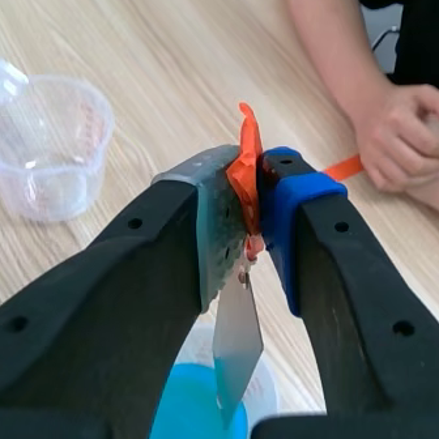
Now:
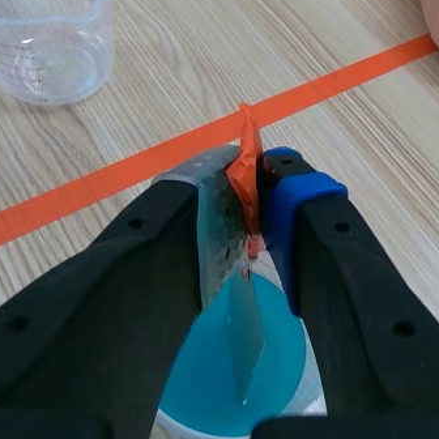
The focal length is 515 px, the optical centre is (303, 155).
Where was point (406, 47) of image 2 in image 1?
[341, 166]
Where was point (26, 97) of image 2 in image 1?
[29, 213]
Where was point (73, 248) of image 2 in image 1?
hidden
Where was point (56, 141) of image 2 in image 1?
[52, 252]
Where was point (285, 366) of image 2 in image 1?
out of view
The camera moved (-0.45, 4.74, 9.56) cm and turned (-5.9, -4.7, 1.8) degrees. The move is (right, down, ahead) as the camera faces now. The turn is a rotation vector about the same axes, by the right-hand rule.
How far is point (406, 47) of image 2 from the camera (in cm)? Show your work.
In image 1: (341, 166)
Lens distortion: small
Corrected for the turn = (341, 166) rotated by (5.9, 4.7, -1.8) degrees = (384, 111)
Disparity in y = 111 - 47 = 64 px
Pixels from centre = 111 - 155 = -44 px
Depth = (focal length * move down - pixels from centre * move ahead) / disparity = (515 * 4.74 - (-44) * 9.56) / 64 = (2441.1 - (-420.64)) / 64 = 2861.74 / 64 = 44.7 cm
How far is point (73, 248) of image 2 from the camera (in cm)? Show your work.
In image 1: hidden, so can't triangulate
Depth ≈ 28.5 cm
